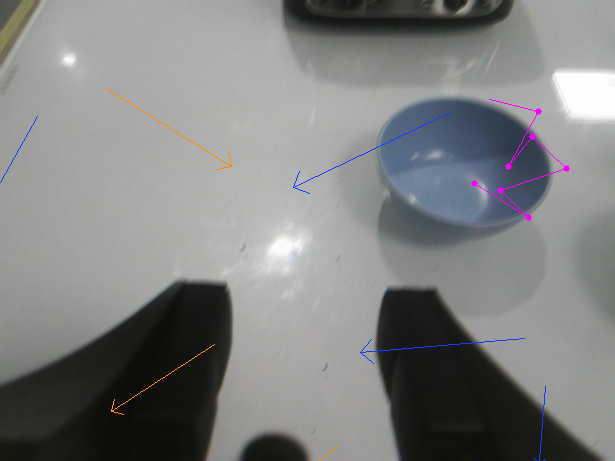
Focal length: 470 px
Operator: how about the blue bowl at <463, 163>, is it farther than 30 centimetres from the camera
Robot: Yes
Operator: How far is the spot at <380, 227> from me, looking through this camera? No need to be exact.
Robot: 40 centimetres
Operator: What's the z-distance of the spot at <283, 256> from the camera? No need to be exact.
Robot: 38 centimetres
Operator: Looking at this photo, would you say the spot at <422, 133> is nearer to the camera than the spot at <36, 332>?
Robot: No
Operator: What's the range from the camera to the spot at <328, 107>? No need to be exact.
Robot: 49 centimetres
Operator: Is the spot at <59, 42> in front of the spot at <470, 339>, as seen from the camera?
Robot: No
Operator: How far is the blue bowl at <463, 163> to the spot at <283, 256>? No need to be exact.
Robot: 19 centimetres
